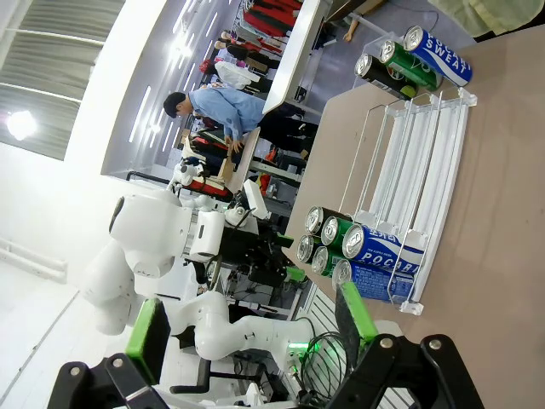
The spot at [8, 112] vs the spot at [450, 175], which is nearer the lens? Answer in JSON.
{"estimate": "spot at [450, 175]"}
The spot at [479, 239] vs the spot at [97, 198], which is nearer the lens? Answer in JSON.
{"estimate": "spot at [479, 239]"}
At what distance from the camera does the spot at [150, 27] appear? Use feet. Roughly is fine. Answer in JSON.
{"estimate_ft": 12}
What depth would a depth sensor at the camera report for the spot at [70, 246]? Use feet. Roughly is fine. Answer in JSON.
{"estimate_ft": 13}
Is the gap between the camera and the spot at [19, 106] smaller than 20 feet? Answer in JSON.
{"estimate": true}
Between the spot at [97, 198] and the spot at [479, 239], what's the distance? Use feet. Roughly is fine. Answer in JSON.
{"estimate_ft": 14}
